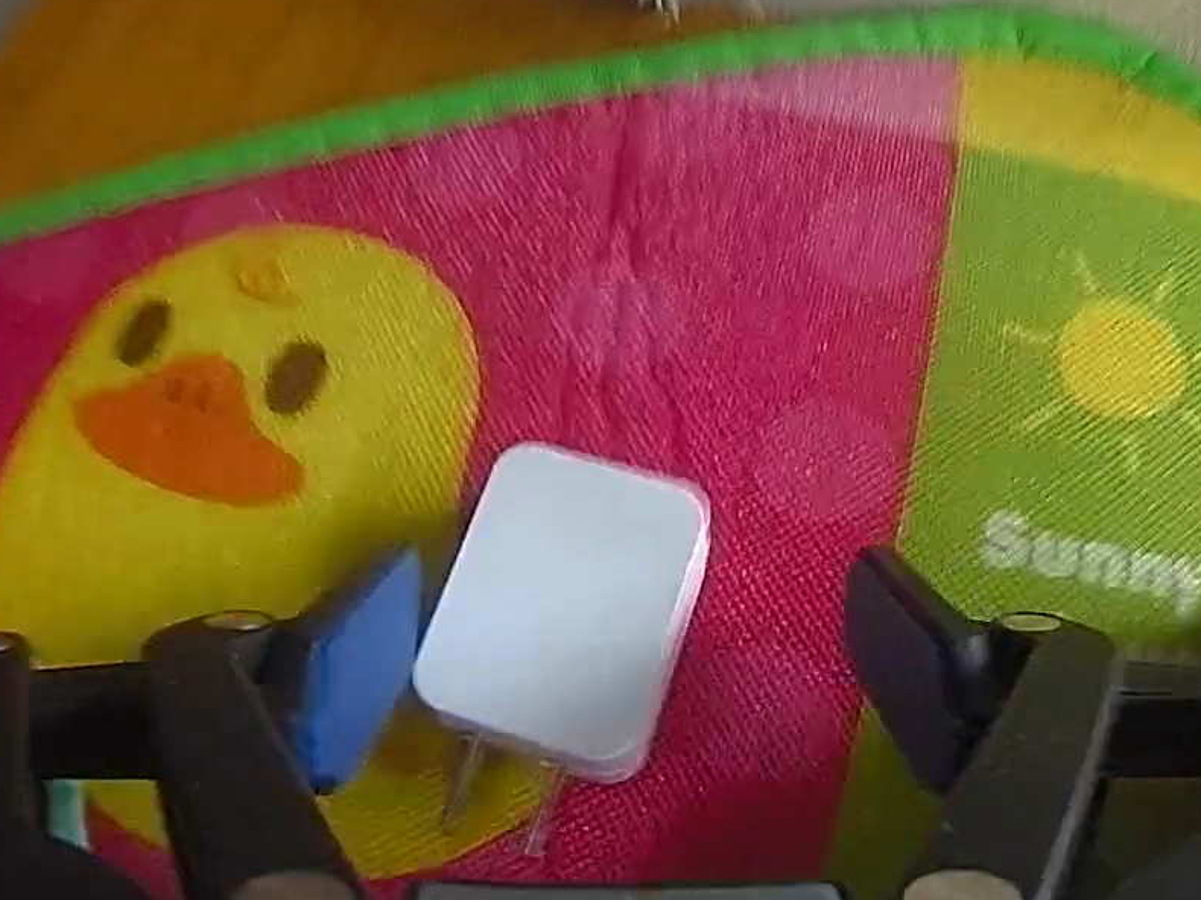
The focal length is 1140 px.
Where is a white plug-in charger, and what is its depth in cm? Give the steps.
Pixel: (575, 579)
Edges: (449, 571), (679, 644)
Size in the image = sqrt((679 - 449)**2 + (644 - 571)**2) = 241 px
True size ~ 3.5 cm
Depth = focal length * true size / size in the image = 1140 * 3.5 / 241 = 16.6 cm
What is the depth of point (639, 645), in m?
0.152
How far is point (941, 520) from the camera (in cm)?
17.9
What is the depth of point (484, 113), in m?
0.231
